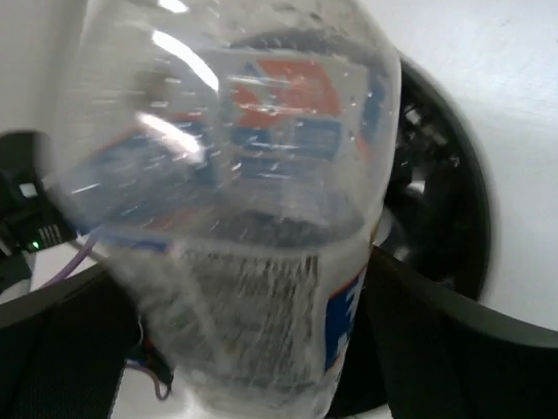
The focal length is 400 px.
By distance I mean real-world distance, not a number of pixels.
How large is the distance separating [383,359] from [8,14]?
774mm

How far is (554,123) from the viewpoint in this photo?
39.0 cm

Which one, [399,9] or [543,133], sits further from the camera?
[399,9]

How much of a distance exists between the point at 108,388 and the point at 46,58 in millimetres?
763

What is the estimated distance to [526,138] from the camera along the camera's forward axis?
1.319 ft

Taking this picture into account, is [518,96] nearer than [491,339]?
No

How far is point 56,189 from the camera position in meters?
0.363

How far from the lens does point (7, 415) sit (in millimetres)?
73

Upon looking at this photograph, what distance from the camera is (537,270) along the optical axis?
1.339 ft

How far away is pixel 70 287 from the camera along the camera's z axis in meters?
0.100

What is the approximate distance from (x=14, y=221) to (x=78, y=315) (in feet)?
1.032

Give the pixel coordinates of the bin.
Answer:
[441,210]

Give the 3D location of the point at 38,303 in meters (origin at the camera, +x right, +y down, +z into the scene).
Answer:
(-0.055, 0.021, 0.089)

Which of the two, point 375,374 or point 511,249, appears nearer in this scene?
point 375,374

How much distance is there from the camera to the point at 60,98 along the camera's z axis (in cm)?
75.5

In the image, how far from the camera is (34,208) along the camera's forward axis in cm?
35.6

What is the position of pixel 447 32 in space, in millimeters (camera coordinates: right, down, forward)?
(180, -189, 426)

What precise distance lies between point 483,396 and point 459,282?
0.509 feet
